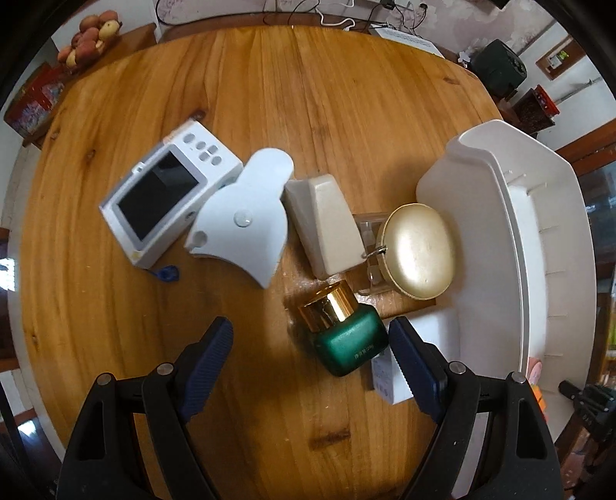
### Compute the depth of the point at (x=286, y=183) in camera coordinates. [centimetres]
13.8 cm.

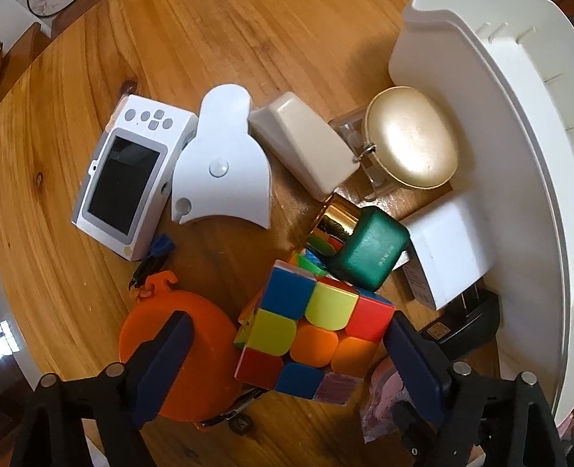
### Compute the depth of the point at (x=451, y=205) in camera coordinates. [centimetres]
14.0 cm.

